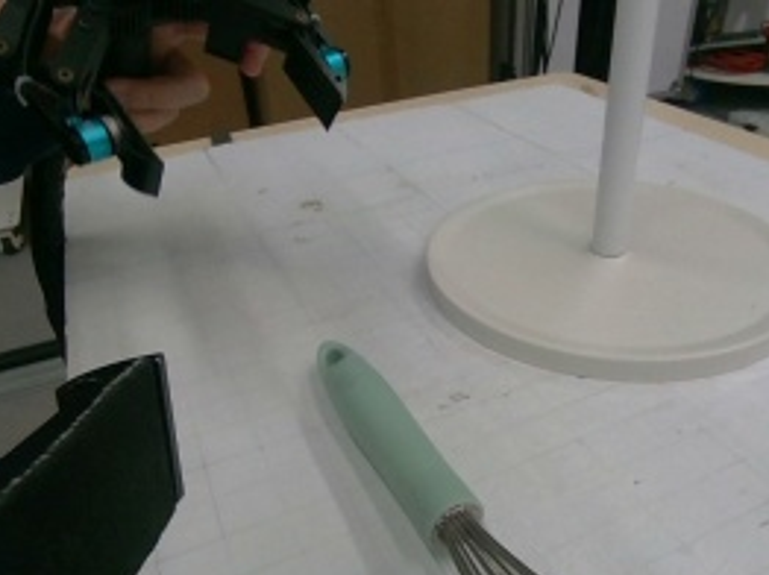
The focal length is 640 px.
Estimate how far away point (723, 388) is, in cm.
27.9
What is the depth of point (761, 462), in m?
0.24
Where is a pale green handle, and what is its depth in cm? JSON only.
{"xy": [429, 491], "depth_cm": 20.9}
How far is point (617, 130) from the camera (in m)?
0.32
